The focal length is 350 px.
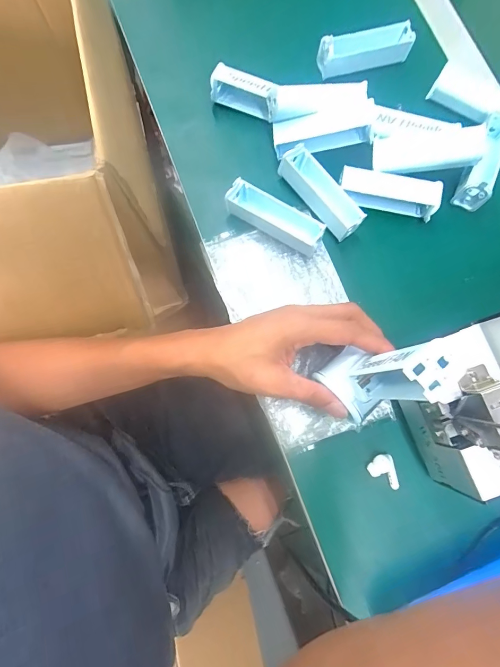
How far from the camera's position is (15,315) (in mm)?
350

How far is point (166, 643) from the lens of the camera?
30.9 centimetres

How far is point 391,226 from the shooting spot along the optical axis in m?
0.39

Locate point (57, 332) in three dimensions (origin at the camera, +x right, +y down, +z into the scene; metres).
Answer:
(-0.203, -0.001, 0.375)

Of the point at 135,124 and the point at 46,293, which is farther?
the point at 135,124

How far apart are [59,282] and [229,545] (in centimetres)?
38.8

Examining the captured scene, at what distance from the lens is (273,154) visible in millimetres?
382

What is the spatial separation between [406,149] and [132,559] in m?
0.49

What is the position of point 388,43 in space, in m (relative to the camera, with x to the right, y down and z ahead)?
(0.150, -0.314, 0.383)

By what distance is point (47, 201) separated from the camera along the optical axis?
0.28 m

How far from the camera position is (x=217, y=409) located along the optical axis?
48.7 cm

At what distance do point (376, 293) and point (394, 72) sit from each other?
25.3cm

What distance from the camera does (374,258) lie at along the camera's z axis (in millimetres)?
398

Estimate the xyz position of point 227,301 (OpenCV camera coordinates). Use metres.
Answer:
(-0.022, -0.033, 0.361)

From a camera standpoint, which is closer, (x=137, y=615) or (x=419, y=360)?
(x=419, y=360)

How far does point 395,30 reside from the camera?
0.38 m

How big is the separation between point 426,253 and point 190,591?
49.5cm

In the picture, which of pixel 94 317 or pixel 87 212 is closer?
pixel 87 212

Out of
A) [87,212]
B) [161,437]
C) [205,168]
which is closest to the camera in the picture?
[87,212]

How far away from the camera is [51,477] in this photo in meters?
0.28

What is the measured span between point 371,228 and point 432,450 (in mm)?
231

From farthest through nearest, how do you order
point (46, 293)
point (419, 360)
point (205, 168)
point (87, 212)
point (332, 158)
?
point (205, 168) → point (332, 158) → point (46, 293) → point (87, 212) → point (419, 360)

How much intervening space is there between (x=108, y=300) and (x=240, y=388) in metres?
0.16
